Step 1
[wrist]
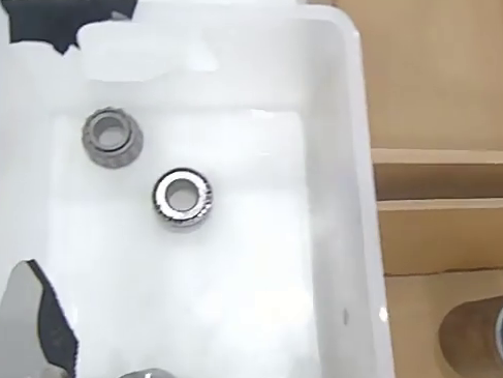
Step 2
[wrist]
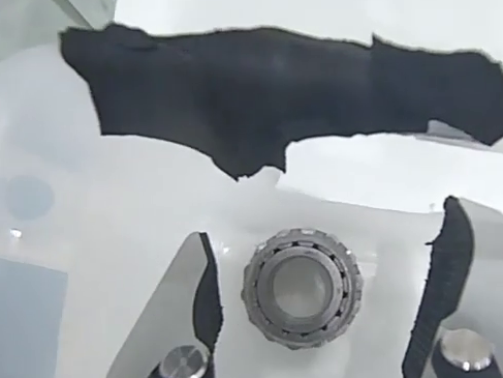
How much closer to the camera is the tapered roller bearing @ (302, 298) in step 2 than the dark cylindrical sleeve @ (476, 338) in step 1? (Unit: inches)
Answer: 5.2 in
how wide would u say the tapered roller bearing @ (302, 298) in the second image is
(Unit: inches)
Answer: 1.4 in
